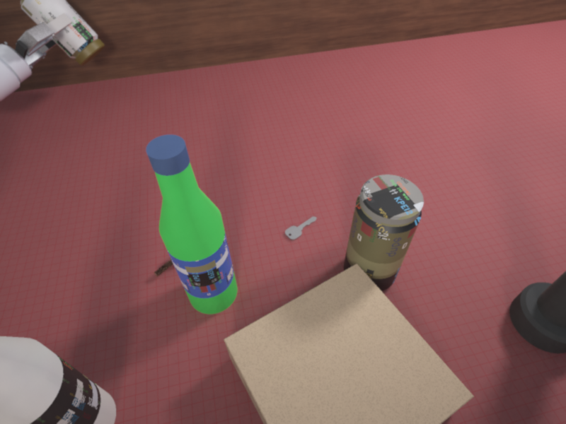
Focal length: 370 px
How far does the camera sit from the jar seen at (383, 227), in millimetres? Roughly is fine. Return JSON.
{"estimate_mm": 362}
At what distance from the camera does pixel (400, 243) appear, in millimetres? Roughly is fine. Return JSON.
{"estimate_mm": 377}
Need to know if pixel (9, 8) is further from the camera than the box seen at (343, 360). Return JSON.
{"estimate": true}
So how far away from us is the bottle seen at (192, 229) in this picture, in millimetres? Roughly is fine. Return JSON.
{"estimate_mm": 330}
